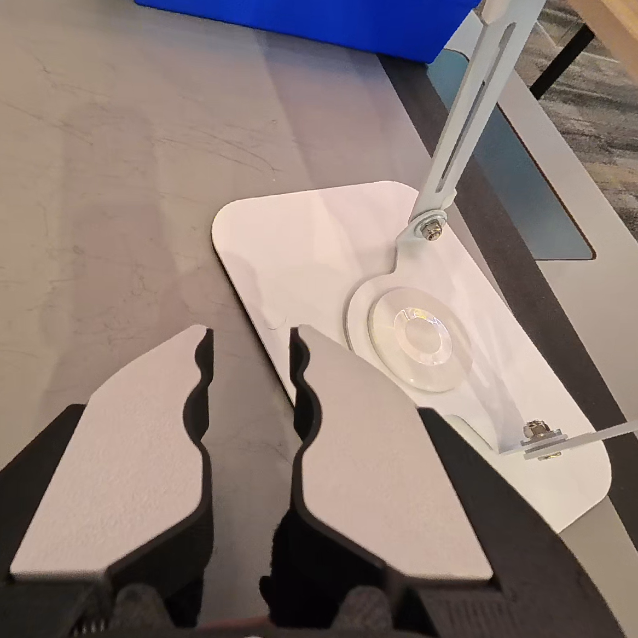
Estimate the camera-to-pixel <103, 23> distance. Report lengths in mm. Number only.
294

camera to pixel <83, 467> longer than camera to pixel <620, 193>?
No.

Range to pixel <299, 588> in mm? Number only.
162

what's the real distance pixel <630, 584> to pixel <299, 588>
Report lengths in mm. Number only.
177

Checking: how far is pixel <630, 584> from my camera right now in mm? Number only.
233

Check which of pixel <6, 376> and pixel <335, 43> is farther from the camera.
pixel <335, 43>

